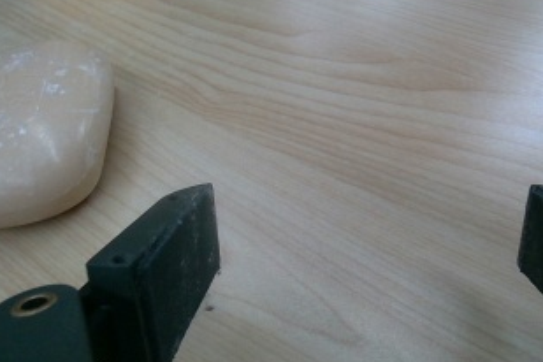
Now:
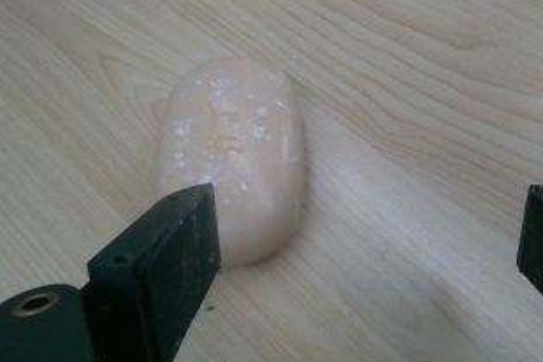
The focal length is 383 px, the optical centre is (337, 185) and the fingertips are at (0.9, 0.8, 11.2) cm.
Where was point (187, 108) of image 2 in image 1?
out of view
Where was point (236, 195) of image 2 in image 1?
[11, 139]
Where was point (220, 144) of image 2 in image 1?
[5, 100]
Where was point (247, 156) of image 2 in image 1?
[33, 107]
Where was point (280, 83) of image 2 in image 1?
[90, 55]
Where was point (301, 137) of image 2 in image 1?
[109, 99]
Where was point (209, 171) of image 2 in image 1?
out of view
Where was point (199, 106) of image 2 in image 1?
out of view
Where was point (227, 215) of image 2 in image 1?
out of view
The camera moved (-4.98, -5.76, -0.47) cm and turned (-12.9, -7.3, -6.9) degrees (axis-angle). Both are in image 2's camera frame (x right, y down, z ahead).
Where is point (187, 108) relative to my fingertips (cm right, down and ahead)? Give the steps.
Match in image 1: out of view, so can't triangulate
Depth by eye: about 14.7 cm
Right of the camera = (x - centre x) * depth / focal length = (187 - 337) * 14.7 / 383 = -5.8 cm
Down from the camera = (y - centre y) * depth / focal length = (108 - 185) * 14.7 / 383 = -3.0 cm
Offset = (right, down, depth) - fingertips = (-5.8, -3.0, 14.7) - (0.9, 0.8, 11.2) = (-6.7, -3.8, 3.5) cm
Between the fingers? no
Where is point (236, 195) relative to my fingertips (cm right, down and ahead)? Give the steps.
Match in image 1: (11, 139)
Lens distortion: small
With the camera's turn undone = (11, 139) rotated by (12.9, 7.3, 6.9) degrees = (83, 21)
Disparity in y = 21 - 195 = -174 px
Pixels from centre = 21 - 185 = -164 px
Depth = (focal length * move down - pixels from centre * move ahead) / disparity = (383 * (-5.76) - (-164) * (-0.47)) / (-174) = (-2206.08 - 77.08) / (-174) = -2283.16 / (-174) = 13.1 cm
Right of the camera = (x - centre x) * depth / focal length = (236 - 337) * 13.1 / 383 = -3.5 cm
Down from the camera = (y - centre y) * depth / focal length = (195 - 185) * 13.1 / 383 = 0.3 cm
Offset = (right, down, depth) - fingertips = (-3.5, 0.3, 13.1) - (0.9, 0.8, 11.2) = (-4.4, -0.5, 1.9) cm
Between the fingers? no
